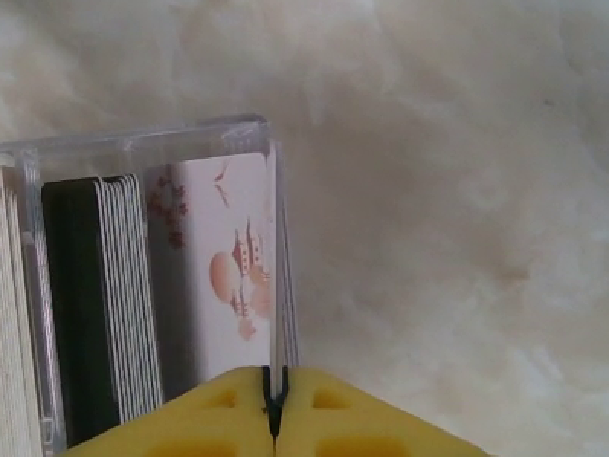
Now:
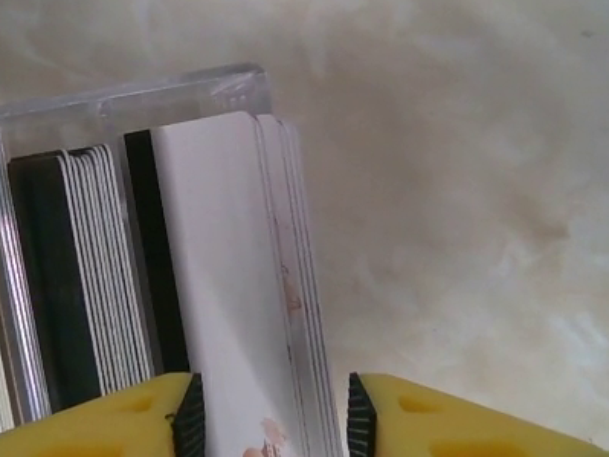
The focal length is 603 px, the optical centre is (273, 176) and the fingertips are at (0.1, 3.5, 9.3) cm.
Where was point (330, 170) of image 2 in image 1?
[322, 208]
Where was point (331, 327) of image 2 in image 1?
[315, 347]
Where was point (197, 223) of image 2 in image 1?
[210, 244]
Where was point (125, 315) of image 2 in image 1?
[142, 323]
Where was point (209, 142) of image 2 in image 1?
[219, 178]
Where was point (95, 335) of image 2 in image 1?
[115, 339]
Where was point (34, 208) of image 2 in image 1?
[63, 226]
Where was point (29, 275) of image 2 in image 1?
[53, 285]
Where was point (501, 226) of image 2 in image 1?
[470, 266]
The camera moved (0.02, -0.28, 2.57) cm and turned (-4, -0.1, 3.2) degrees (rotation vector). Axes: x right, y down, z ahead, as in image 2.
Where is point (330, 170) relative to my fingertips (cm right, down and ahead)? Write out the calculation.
Same point in image 1: (322, 208)
Lens distortion: small
Without the rotation = (322, 208) rotated by (4, 0.1, -3.2) degrees = (324, 163)
Parallax in y = 163 - 170 = -7 px, too small to triangulate
Depth by eye ≈ 17.8 cm
Right of the camera = (x - centre x) * depth / focal length = (330 - 273) * 17.8 / 603 = 1.7 cm
Down from the camera = (y - centre y) * depth / focal length = (170 - 176) * 17.8 / 603 = -0.2 cm
Offset = (right, down, depth) - fingertips = (1.7, -0.2, 17.8) - (0.1, 3.5, 9.3) = (1.6, -3.7, 8.5) cm
If I closed now, would that point be between the fingertips? no
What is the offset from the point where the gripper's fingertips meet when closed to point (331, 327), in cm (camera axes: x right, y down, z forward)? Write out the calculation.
Same point in image 1: (315, 347)
Lens distortion: small
Without the rotation = (315, 347) rotated by (4, 0.1, -3.2) degrees = (323, 300)
Parallax in y = 300 - 327 = -27 px
Pixels from centre = 300 - 176 = 124 px
Depth = (focal length * move down - pixels from centre * move ahead) / parallax = (603 * (-0.28) - 124 * 2.57) / (-27) = (-168.84 - 318.68) / (-27) = -487.52 / (-27) = 18.1 cm
Right of the camera = (x - centre x) * depth / focal length = (331 - 273) * 18.1 / 603 = 1.7 cm
Down from the camera = (y - centre y) * depth / focal length = (327 - 176) * 18.1 / 603 = 4.5 cm
Offset = (right, down, depth) - fingertips = (1.7, 4.5, 18.1) - (0.1, 3.5, 9.3) = (1.6, 1.0, 8.8) cm
If I closed now, would that point be between the fingertips? no
